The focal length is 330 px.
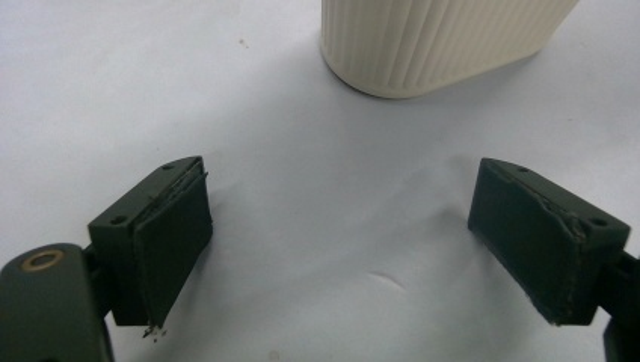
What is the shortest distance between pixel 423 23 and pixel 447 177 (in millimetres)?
49

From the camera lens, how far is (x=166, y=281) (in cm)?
7.1

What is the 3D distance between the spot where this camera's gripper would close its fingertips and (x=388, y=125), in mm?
27

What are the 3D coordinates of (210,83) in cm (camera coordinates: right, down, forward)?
(-4.2, -3.7, 12.4)

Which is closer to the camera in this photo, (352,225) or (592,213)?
(592,213)

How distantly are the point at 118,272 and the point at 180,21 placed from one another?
11.5 cm

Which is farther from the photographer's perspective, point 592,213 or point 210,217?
point 210,217

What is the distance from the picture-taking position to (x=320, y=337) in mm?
90

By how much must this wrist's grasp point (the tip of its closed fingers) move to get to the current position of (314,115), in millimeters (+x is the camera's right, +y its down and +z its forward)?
(-12, -26, 8)

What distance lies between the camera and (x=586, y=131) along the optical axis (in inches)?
4.65

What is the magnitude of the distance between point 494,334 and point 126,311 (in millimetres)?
92

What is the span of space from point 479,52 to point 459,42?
0.048ft

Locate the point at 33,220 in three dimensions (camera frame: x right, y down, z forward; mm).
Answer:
(-90, 12, 102)

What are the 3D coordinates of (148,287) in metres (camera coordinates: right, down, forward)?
(-0.034, 0.021, 0.065)

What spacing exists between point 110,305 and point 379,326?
0.216ft

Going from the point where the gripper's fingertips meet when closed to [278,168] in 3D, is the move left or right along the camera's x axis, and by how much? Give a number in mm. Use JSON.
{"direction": "left", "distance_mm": 24}

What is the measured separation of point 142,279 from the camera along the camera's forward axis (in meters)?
0.064

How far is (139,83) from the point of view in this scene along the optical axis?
12.4 centimetres

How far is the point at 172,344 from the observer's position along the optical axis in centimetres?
8.8

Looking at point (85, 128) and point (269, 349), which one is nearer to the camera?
point (269, 349)

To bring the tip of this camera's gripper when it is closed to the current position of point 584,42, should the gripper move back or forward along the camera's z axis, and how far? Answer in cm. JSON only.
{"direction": "forward", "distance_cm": 2.5}

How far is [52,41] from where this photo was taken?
13.2 cm

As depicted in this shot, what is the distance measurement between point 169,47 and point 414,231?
0.118 meters

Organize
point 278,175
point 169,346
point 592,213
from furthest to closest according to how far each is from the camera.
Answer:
point 278,175 → point 169,346 → point 592,213

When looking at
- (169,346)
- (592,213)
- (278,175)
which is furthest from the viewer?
(278,175)

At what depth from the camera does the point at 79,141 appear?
4.47 inches

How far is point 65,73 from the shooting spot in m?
0.126
